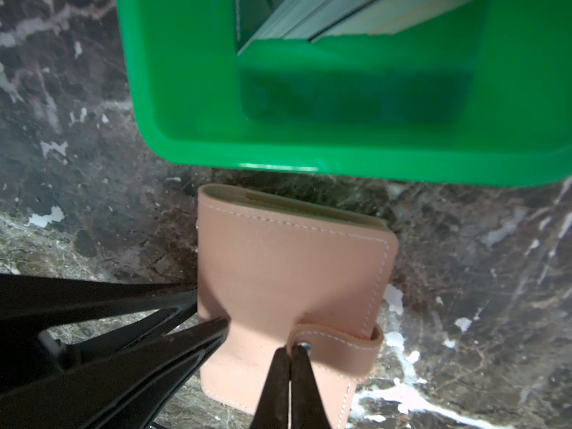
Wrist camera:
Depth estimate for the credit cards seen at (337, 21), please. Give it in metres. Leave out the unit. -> 0.066
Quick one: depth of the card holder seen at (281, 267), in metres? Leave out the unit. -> 0.091
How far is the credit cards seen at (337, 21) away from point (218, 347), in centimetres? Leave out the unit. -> 12.2
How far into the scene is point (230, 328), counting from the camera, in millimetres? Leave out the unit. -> 107
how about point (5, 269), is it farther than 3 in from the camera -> yes
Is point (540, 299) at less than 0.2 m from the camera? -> yes
